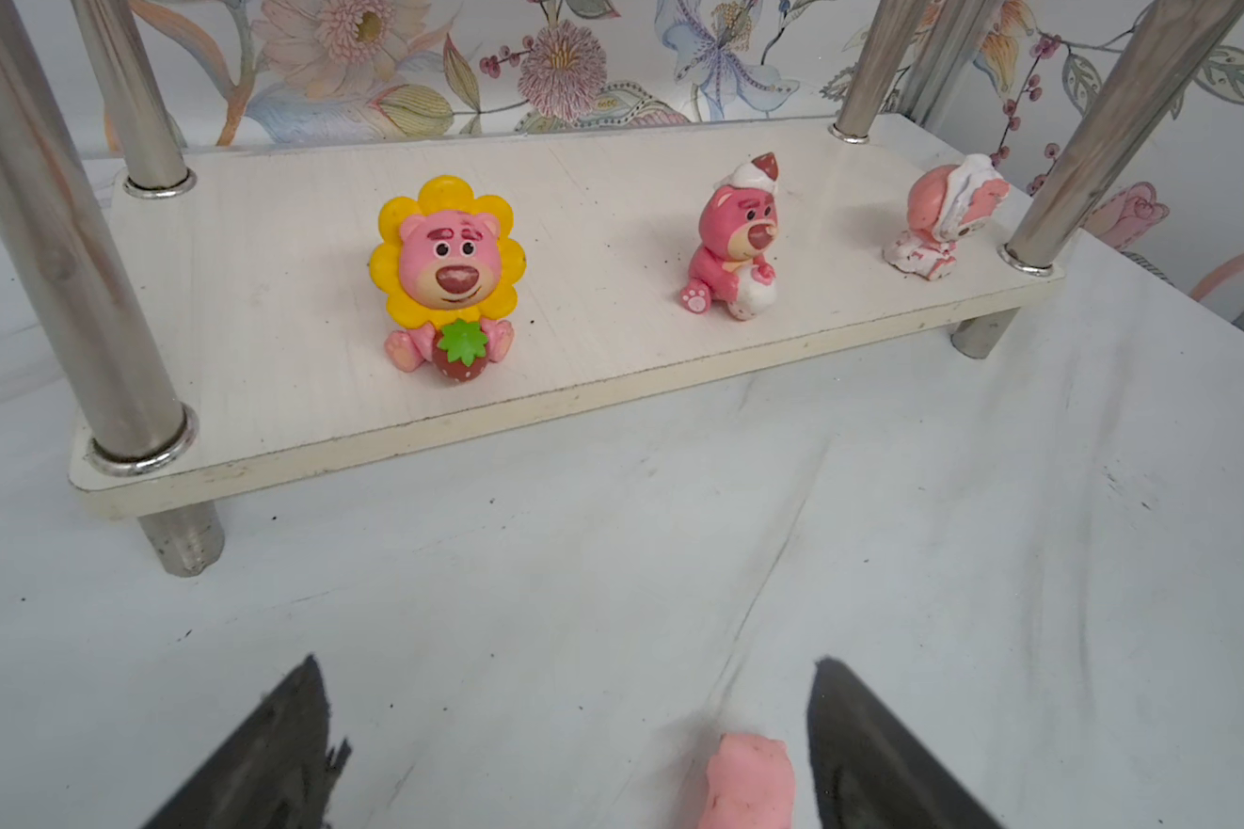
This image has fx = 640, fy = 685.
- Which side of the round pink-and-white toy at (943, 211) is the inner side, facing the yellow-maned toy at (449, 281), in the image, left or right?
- left
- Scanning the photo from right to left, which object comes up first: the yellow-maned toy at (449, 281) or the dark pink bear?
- the dark pink bear
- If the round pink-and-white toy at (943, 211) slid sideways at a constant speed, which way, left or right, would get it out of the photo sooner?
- right
